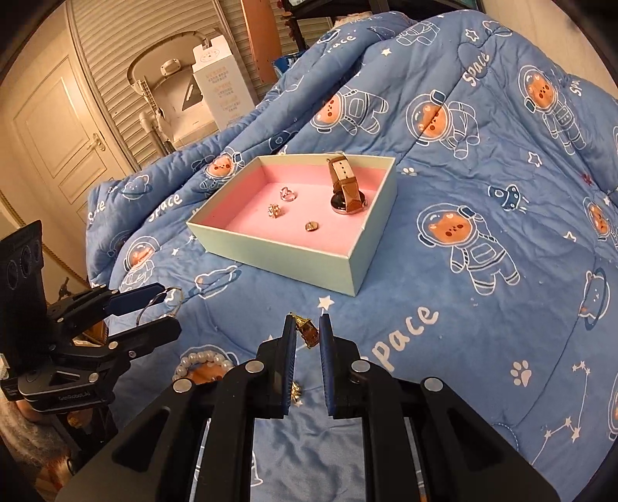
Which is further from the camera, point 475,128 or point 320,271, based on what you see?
point 475,128

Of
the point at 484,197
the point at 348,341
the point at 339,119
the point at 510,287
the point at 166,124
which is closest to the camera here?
the point at 348,341

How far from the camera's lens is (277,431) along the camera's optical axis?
13.1 centimetres

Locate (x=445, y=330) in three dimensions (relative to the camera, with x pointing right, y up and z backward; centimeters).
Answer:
(10.0, -5.1, -14.6)

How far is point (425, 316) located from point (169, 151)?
4.617ft

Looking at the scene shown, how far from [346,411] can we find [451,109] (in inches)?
13.42

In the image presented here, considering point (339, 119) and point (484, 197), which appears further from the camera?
point (339, 119)

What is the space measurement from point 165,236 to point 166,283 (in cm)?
9.7

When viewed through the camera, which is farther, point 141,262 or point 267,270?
point 141,262

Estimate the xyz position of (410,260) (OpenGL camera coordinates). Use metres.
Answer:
(0.089, 0.000, -0.195)

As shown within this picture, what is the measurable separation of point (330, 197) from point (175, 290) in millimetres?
219

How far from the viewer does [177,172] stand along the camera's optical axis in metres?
0.340

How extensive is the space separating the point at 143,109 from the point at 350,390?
1543 mm

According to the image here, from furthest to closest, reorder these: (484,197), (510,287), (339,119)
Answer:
(339,119) → (484,197) → (510,287)

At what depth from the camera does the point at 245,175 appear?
310 mm

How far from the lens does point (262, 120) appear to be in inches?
12.80

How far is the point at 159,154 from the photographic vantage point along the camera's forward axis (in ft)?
3.395

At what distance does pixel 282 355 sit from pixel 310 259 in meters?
0.095

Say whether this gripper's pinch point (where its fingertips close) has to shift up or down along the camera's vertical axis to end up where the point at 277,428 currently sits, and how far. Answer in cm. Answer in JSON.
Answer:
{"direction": "down", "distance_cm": 7.9}

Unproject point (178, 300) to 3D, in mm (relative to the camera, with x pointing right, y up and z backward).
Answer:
(-146, -45, -235)

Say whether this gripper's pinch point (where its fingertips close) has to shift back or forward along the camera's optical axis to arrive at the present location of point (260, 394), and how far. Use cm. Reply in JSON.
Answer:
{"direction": "back", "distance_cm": 5.8}

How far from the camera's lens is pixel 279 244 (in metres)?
0.182

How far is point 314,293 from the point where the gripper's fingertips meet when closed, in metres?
0.072

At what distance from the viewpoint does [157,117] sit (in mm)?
896

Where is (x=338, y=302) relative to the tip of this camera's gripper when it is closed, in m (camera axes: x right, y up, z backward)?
(0.023, 0.002, -0.060)

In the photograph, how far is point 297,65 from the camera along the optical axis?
0.355 metres

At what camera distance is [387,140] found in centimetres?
28.8
